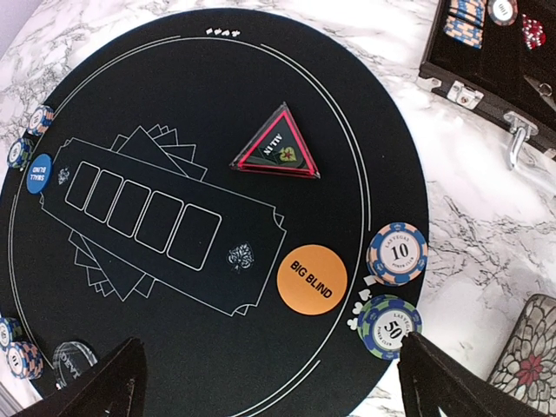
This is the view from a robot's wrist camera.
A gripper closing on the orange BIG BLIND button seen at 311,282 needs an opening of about 4.8 cm.
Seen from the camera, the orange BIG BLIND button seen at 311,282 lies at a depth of 20.1 cm.
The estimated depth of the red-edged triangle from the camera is 22.8 cm.
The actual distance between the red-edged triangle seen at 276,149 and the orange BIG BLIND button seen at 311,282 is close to 10.2 cm.
